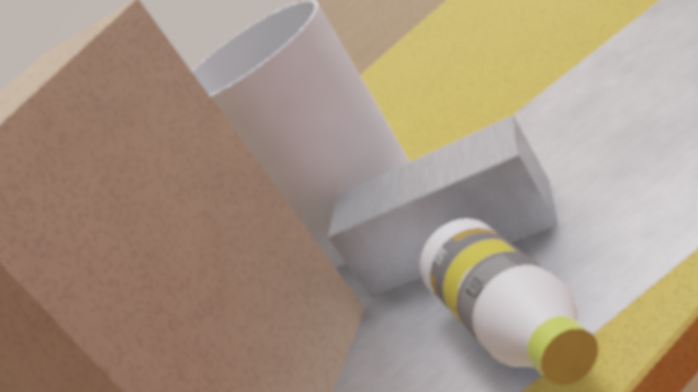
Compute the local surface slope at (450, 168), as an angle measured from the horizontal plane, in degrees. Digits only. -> 0
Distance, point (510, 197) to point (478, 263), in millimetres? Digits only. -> 85
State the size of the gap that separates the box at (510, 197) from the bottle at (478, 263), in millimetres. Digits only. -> 22
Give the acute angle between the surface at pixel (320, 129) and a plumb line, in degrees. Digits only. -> 2
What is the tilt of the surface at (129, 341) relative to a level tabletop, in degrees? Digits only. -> 90
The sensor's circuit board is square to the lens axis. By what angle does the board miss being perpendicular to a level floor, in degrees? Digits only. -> 25
